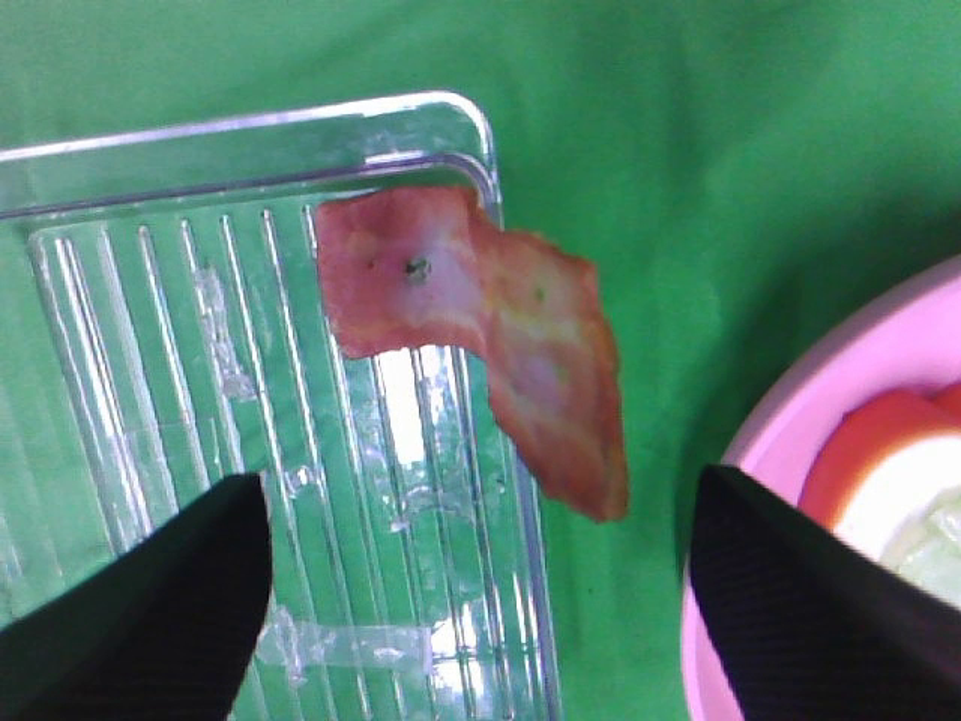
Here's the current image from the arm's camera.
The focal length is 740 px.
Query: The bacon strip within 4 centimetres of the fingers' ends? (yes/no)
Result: no
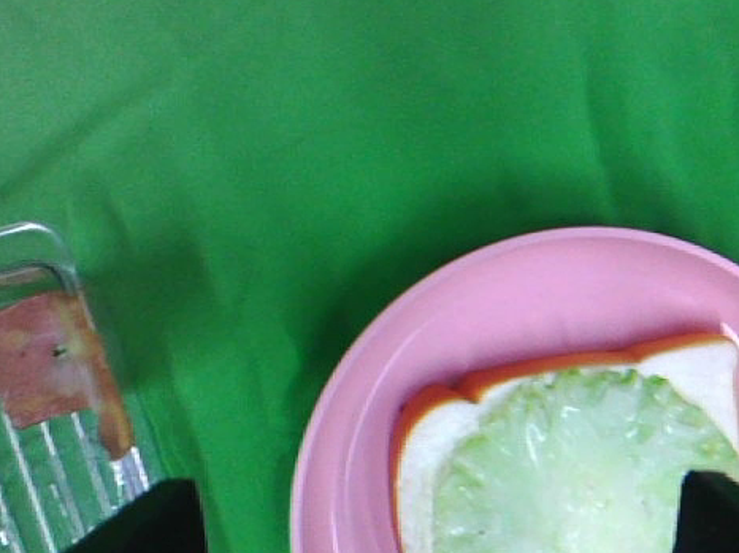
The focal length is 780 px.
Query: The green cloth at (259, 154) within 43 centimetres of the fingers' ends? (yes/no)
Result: yes
